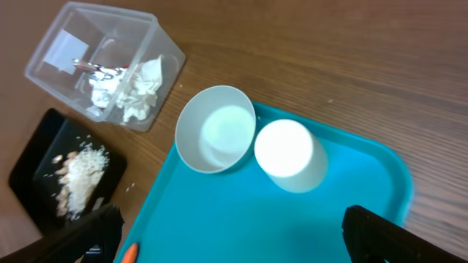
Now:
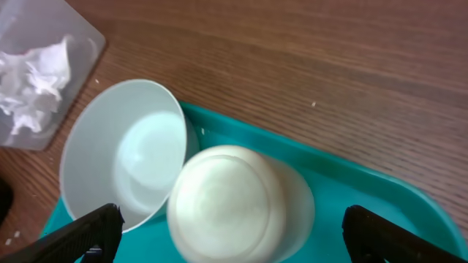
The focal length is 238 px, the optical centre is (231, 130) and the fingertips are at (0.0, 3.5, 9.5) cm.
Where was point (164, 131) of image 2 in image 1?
[234, 117]
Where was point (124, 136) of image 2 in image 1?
[206, 121]
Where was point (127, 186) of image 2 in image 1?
[209, 152]
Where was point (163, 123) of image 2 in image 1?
[233, 112]
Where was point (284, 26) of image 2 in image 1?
[312, 50]
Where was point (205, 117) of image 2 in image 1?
[262, 108]
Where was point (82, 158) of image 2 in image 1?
[184, 133]
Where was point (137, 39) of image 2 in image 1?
[208, 57]
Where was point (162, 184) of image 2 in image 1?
[234, 150]
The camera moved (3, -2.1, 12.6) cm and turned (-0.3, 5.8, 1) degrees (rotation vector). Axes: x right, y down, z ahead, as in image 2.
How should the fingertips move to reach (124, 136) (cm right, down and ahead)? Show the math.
In image 1: (206, 121)
Lens distortion: small
Without the rotation = (206, 121) rotated by (0.3, -5.8, -1) degrees = (181, 120)
Shift in x = 181 - 124 = 57 px
Pixels from centre = 181 - 231 = -50 px
Depth = (focal length * move right - pixels from centre * move ahead) / shift = (238 * 3 - (-50) * 12.6) / 57 = (714 - (-630)) / 57 = 1344 / 57 = 23.6 cm
Right of the camera = (x - centre x) * depth / focal length = (124 - 231) * 23.6 / 238 = -10.6 cm
Down from the camera = (y - centre y) * depth / focal length = (136 - 130) * 23.6 / 238 = 0.6 cm
From the fingertips = (right, down, depth) - fingertips = (-10.6, 0.6, 23.6) - (0.0, 3.5, 9.5) = (-10.6, -2.9, 14.1) cm
Between the fingers? no
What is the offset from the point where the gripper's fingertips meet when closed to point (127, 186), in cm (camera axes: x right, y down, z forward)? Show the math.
In image 1: (209, 152)
Lens distortion: small
Without the rotation = (209, 152) rotated by (0.3, -5.8, -1) degrees = (185, 152)
Shift in x = 185 - 127 = 58 px
Pixels from centre = 185 - 231 = -46 px
Depth = (focal length * move right - pixels from centre * move ahead) / shift = (238 * 3 - (-46) * 12.6) / 58 = (714 - (-579.6)) / 58 = 1293.6 / 58 = 22.3 cm
Right of the camera = (x - centre x) * depth / focal length = (127 - 231) * 22.3 / 238 = -9.7 cm
Down from the camera = (y - centre y) * depth / focal length = (186 - 130) * 22.3 / 238 = 5.2 cm
From the fingertips = (right, down, depth) - fingertips = (-9.7, 5.2, 22.3) - (0.0, 3.5, 9.5) = (-9.7, 1.7, 12.8) cm
Between the fingers? no
